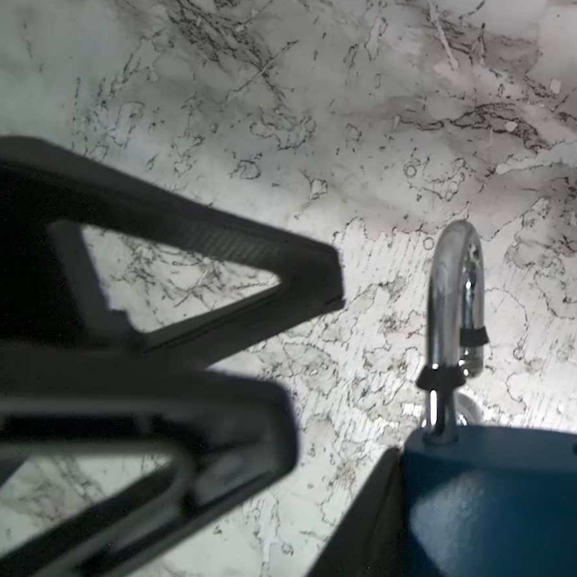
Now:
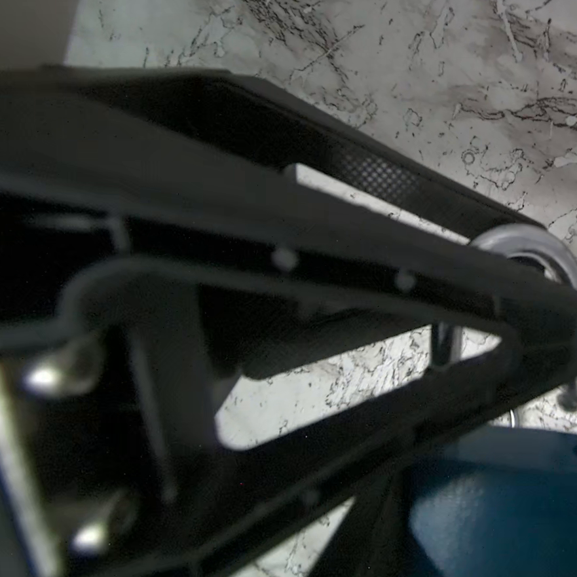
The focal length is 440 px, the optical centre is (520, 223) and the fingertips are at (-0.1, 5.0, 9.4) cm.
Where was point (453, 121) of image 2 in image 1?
[393, 134]
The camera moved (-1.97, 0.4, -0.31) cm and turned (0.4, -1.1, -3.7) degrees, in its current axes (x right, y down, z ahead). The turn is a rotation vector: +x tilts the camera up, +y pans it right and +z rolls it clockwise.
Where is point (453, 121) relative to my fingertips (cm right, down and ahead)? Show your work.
Match in image 1: (393, 134)
Lens distortion: small
With the camera's turn undone = (393, 134) rotated by (-0.4, 1.1, 3.7) degrees = (408, 130)
Disparity in x = 408 - 453 = -45 px
Pixels from centre = 408 - 520 = -112 px
Depth = (focal length × move right - pixels from centre × move ahead) / disparity = (440 × (-1.97) - (-112) × (-0.31)) / (-45) = (-866.8 - 34.72) / (-45) = -901.52 / (-45) = 20.0 cm
Right of the camera ≈ -3.0 cm
Down from the camera ≈ -4.4 cm
From the fingertips = (right, down, depth) - fingertips = (-3.0, -4.4, 20.0) - (-0.1, 5.0, 9.4) = (-2.9, -9.4, 10.6) cm
Would closing now pinch that exact spot? no
